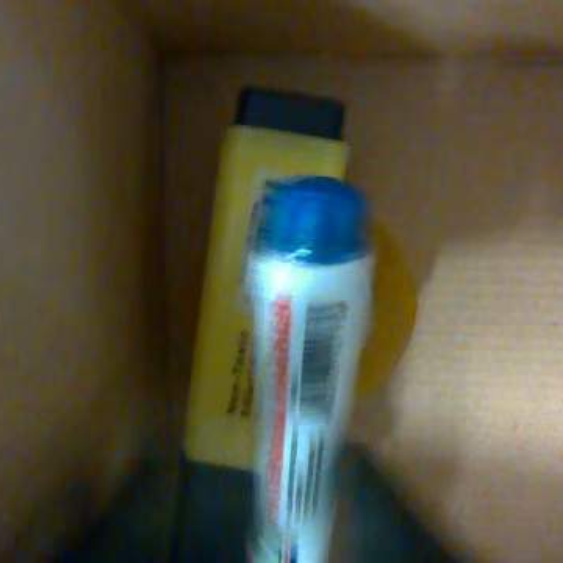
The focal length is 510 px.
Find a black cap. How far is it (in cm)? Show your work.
Position in the image: (288, 111)
Edge pixels: (240, 104), (342, 120)
Apparent size = sqrt((342 - 240)^2 + (120 - 104)^2) = 103 px
Real size ≈ 2.1 cm
Depth = focal length * real size / apparent size = 510 * 2.1 / 103 = 10.4 cm
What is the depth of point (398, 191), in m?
0.13
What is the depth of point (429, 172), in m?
0.13
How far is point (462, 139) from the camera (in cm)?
12.9
